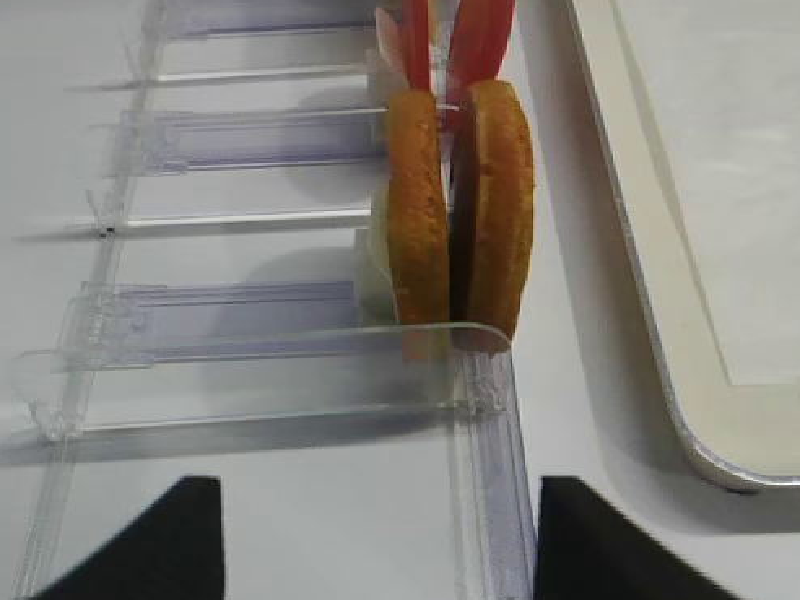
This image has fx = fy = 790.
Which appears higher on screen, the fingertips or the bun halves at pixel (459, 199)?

The bun halves at pixel (459, 199).

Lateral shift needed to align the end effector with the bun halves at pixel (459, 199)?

3.0 centimetres right.

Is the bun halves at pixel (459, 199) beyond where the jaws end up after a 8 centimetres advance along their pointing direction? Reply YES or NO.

YES.

